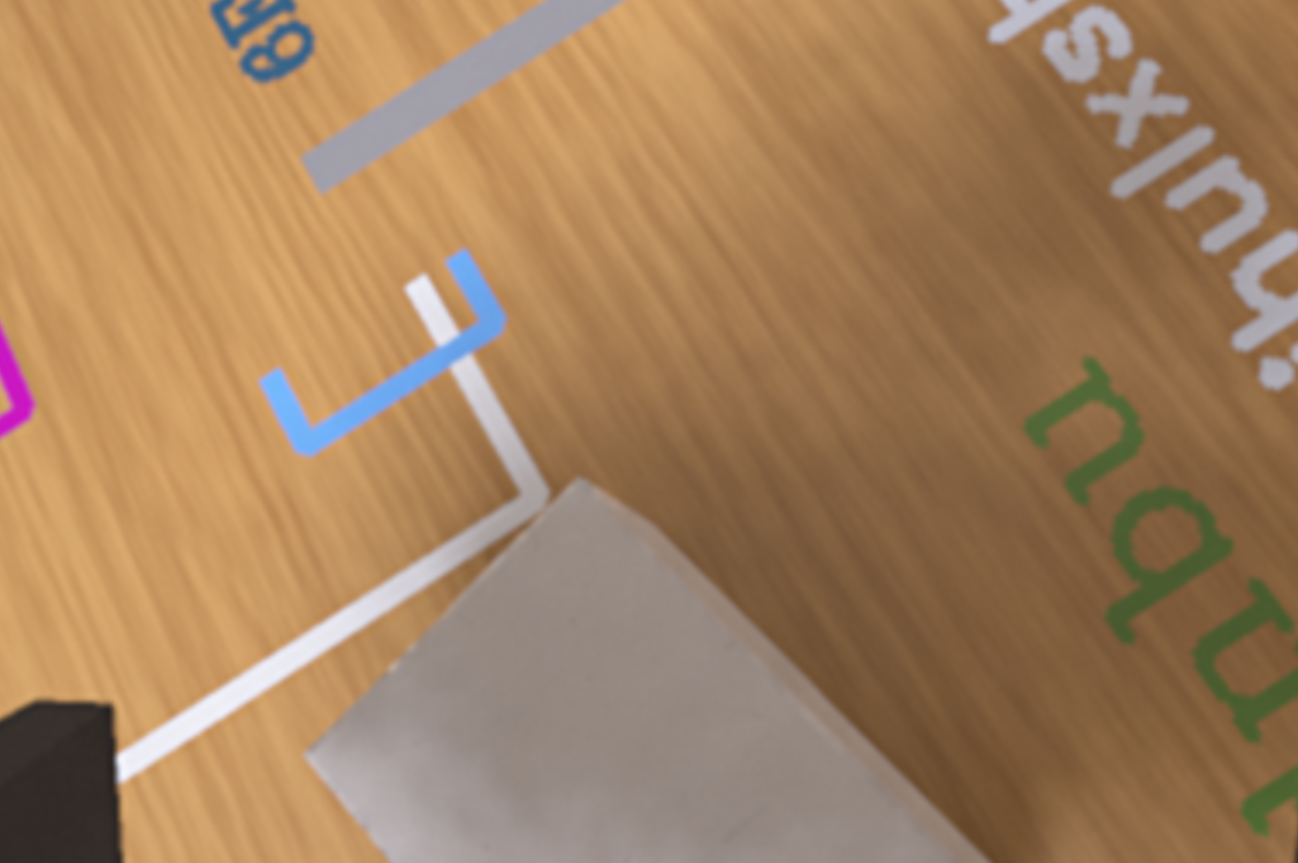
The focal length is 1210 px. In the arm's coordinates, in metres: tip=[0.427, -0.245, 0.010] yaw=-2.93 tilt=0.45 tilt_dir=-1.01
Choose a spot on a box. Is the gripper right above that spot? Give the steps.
Box: pixel (671, 837)
Going straight down, the gripper lands at: (756, 820)
Offset right in the picture ~ -0.008 m
Offset up in the picture ~ -0.001 m
Picture right, in the arm's axes = (cos(yaw), sin(yaw)) = (cos(-2.93), sin(-2.93)) = (-0.978, -0.210)
Picture up, in the arm's axes = (-sin(yaw), cos(yaw)) = (0.210, -0.978)
Move = offset right * picture right + offset up * picture up = -0.008 * (-0.978, -0.210) + (-0.001) * (0.210, -0.978) = (0.008, 0.003) m
Goal = tip + move = (0.427, -0.245) + (0.008, 0.003) = (0.435, -0.242) m
Length of the move = sqrt(0.008**2 + 0.003**2) = 0.009 m
Lined up (within 0.02 m)? 0.009 < 0.02, so yes
